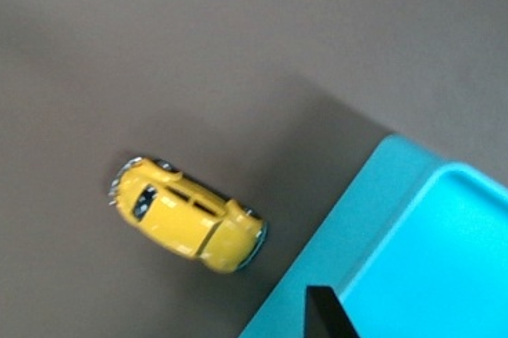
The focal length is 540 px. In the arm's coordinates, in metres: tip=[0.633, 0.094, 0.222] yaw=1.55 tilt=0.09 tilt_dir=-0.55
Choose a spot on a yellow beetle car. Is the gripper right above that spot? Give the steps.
Yellow beetle car: pixel (188, 214)
Spot straight below the gripper: (183, 127)
Gap right in the picture: about 0.004 m
Gap up in the picture: about -0.051 m
Picture right, in the arm's axes = (cos(yaw), sin(yaw)) = (cos(1.55), sin(1.55)) = (0.021, 1.000)
Picture up, in the arm's axes = (-sin(yaw), cos(yaw)) = (-1.000, 0.021)
Move = gap right * picture right + gap up * picture up = 0.004 * (0.021, 1.000) + (-0.051) * (-1.000, 0.021) = (0.051, 0.003) m
Goal = tip + move = (0.633, 0.094) + (0.051, 0.003) = (0.684, 0.097) m
Distance to move = sqrt(0.051^2 + 0.003^2) = 0.051 m
Lined up (within 0.02 m)? 0.051 >= 0.02, so no
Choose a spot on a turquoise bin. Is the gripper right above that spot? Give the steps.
Turquoise bin: pixel (461, 294)
Spot straight below the gripper: (183, 127)
Gap right in the picture: about 0.208 m
Gap up in the picture: about -0.131 m
Picture right, in the arm's axes = (cos(yaw), sin(yaw)) = (cos(1.55), sin(1.55)) = (0.021, 1.000)
Picture up, in the arm's axes = (-sin(yaw), cos(yaw)) = (-1.000, 0.021)
Move = gap right * picture right + gap up * picture up = 0.208 * (0.021, 1.000) + (-0.131) * (-1.000, 0.021) = (0.135, 0.205) m
Goal = tip + move = (0.633, 0.094) + (0.135, 0.205) = (0.768, 0.299) m
Distance to move = sqrt(0.135^2 + 0.205^2) = 0.245 m
Lined up (within 0.02 m)? 0.245 >= 0.02, so no
